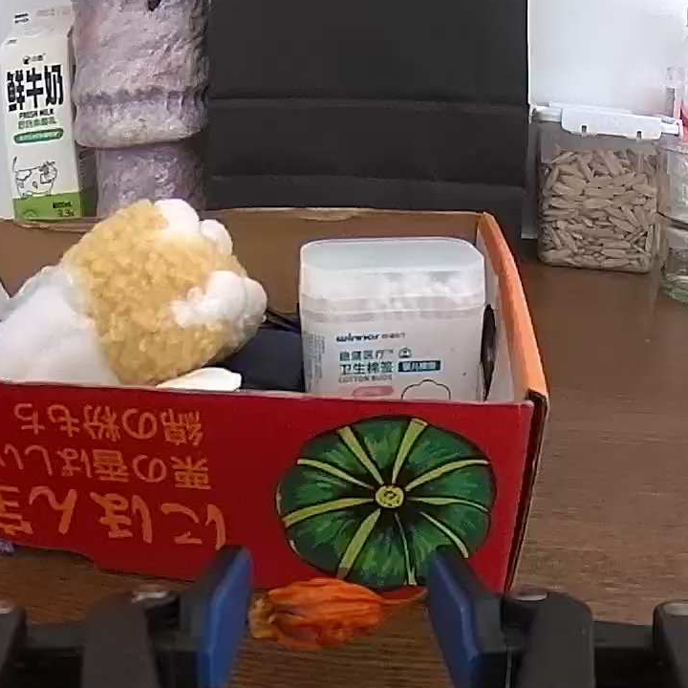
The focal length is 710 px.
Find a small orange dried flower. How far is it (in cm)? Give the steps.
Pixel: (328, 611)
Opposite edges: (334, 578), (334, 647)
Size in the image = 647 - 578 = 69 px
Physical size ≈ 1.4 cm
Depth = focal length · physical size / size in the image = 710 · 1.4 / 69 = 14.4 cm
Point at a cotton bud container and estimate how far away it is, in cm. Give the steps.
Pixel: (392, 315)
Opposite edges: (300, 314), (484, 320)
Size in the image = √((484 - 300)² + (320 - 314)²) = 184 px
Physical size ≈ 6.4 cm
Depth = focal length · physical size / size in the image = 710 · 6.4 / 184 = 24.7 cm
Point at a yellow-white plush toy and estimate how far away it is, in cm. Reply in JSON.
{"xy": [139, 305], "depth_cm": 21.1}
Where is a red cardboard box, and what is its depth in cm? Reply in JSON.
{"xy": [51, 450], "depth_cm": 19.7}
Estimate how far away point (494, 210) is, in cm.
51.9
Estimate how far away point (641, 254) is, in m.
0.517
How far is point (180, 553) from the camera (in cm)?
21.0
